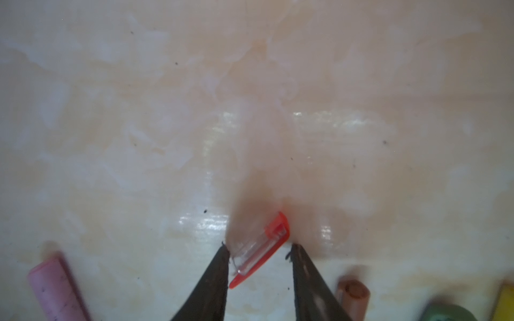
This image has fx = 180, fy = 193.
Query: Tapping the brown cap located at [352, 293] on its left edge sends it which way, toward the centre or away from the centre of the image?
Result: Away from the centre.
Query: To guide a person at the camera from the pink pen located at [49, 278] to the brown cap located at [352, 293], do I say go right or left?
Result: Right.
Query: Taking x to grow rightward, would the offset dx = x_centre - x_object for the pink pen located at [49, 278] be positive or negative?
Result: Positive.
